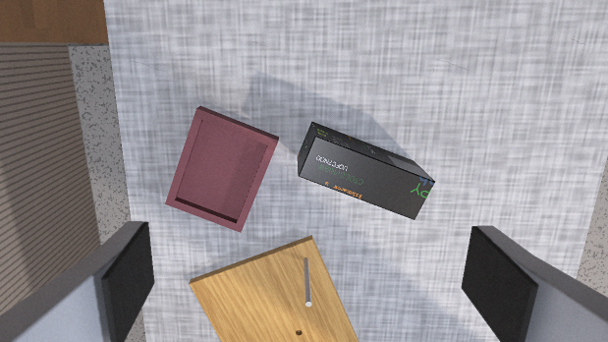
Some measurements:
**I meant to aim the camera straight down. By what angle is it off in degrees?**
Around 17°.

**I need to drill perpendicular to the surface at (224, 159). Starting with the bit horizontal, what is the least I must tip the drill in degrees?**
Around 90°.

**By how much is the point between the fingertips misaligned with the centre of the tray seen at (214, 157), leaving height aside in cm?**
Around 7 cm.

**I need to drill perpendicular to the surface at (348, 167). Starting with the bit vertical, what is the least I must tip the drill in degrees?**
Around 0°.

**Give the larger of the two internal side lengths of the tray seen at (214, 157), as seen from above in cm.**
Around 7 cm.

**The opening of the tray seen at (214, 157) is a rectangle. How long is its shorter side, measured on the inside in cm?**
Around 6 cm.

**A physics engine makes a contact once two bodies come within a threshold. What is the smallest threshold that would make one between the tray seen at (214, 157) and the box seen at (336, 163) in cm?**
Around 2 cm.

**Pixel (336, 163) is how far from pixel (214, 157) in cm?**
Around 11 cm.

